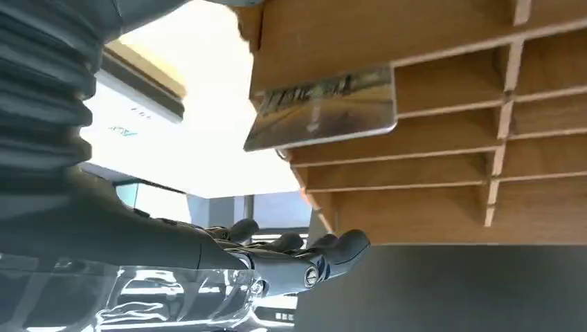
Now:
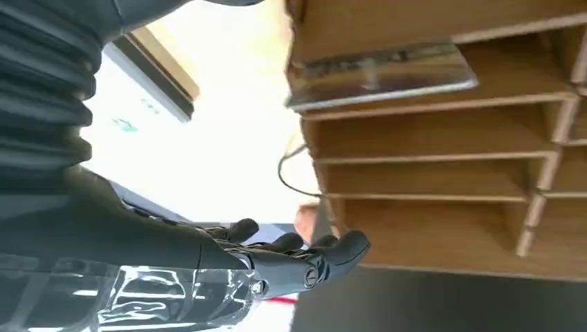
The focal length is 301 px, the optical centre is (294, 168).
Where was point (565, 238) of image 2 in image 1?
[529, 207]
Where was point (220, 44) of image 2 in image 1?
[196, 49]
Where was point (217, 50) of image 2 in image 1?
[195, 54]
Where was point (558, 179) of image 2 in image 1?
[507, 166]
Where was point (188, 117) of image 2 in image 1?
[180, 118]
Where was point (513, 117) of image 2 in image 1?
[466, 114]
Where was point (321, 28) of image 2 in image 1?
[277, 54]
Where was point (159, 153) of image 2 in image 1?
[160, 147]
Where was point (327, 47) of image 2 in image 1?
[283, 74]
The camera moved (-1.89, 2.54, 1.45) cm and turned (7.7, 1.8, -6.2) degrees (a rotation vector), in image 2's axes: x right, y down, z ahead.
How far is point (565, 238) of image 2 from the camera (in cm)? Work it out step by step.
In image 1: (529, 207)
Lens distortion: small
With the camera's turn undone = (529, 207) rotated by (-7.7, -1.8, 6.2) degrees = (514, 273)
Parallax in x = 514 - 565 = -51 px
Pixels from centre = 514 - 294 = 220 px
Depth = (focal length * move right - pixels from centre * move ahead) / parallax = (301 * (-1.89) - 220 * 1.45) / (-51) = (-568.89 - 319) / (-51) = -887.89 / (-51) = 17.4 cm
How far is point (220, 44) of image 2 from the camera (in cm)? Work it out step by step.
In image 1: (196, 49)
Lens distortion: small
With the camera's turn undone = (196, 49) rotated by (-7.7, -1.8, 6.2) degrees = (201, 83)
Parallax in y = 83 - 44 = 39 px
Pixels from centre = 83 - 168 = -85 px
Depth = (focal length * move down - pixels from centre * move ahead) / parallax = (301 * 2.54 - (-85) * 1.45) / 39 = (764.54 - (-123.25)) / 39 = 887.79 / 39 = 22.8 cm
